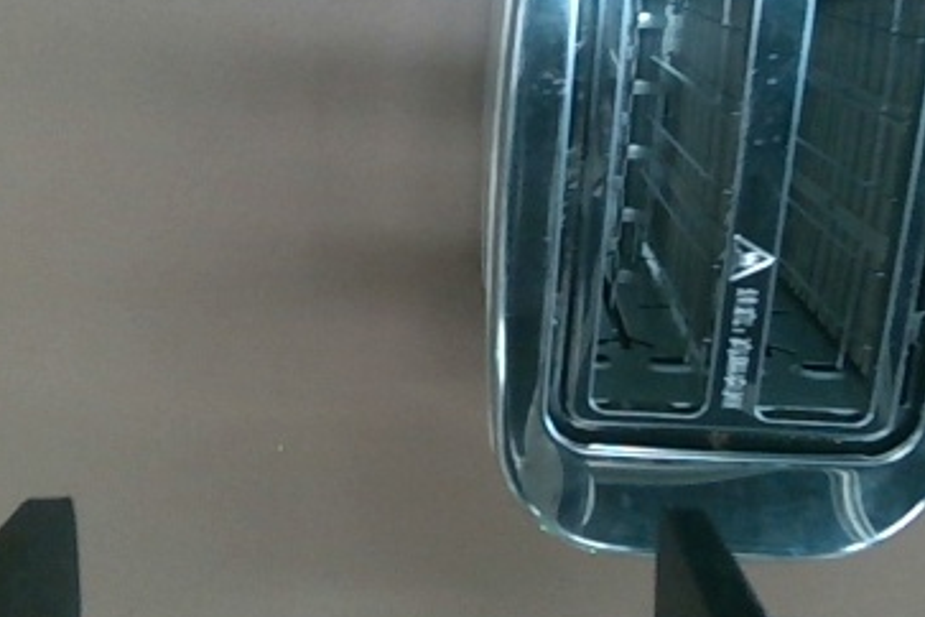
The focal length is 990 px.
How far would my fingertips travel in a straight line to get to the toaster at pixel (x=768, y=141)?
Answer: Around 17.7 cm to the toaster at pixel (x=768, y=141).
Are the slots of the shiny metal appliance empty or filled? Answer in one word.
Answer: Empty
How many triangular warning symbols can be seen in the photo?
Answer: There is one triangular warning symbol.
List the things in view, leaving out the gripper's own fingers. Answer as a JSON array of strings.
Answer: ["toaster", "plain brownish-grey surface"]
